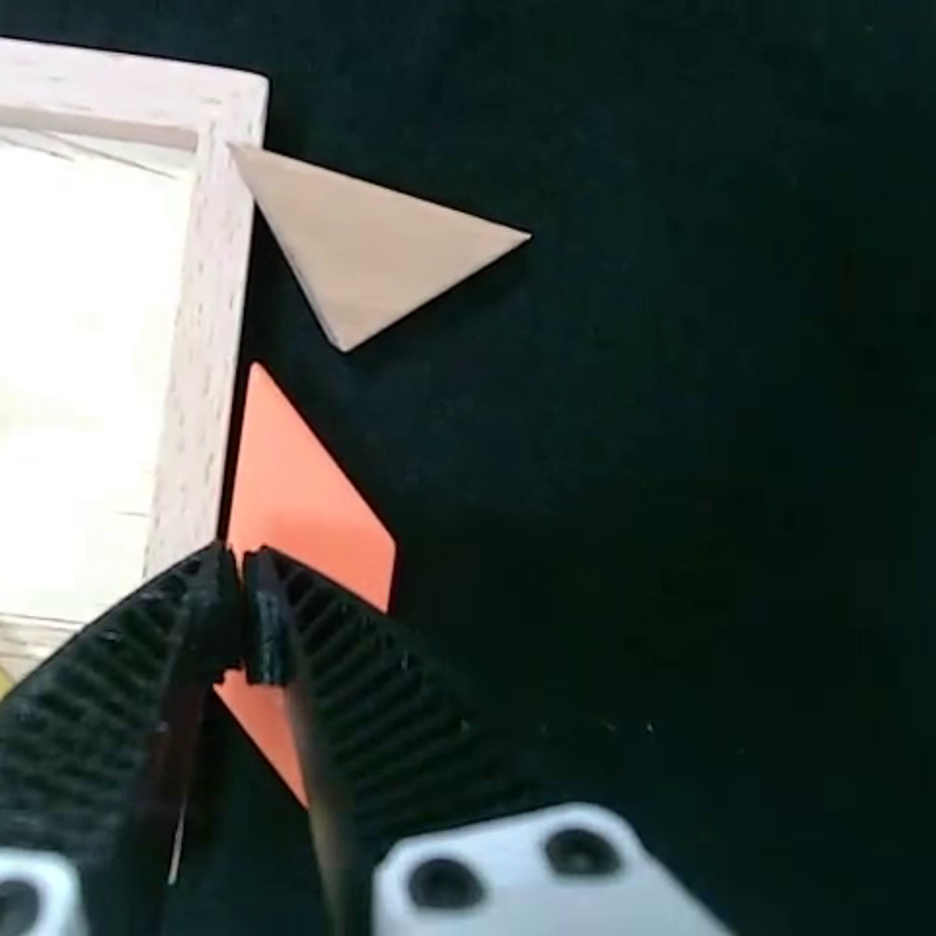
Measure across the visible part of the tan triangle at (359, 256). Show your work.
True size ≈ 2.6 cm
Endpoints: (332, 342), (381, 187)
Apparent size = √((381 - 332)² + (342 - 187)²) = 163 px
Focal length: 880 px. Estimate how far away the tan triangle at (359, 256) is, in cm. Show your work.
Depth = focal length · true size / apparent size = 880 · 2.6 / 163 = 14.0 cm
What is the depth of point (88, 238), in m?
0.139
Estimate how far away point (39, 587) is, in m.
0.137
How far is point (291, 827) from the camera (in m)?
0.143
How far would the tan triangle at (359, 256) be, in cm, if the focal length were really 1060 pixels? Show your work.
Depth = focal length · true size / apparent size = 1060 · 2.6 / 163 = 16.9 cm
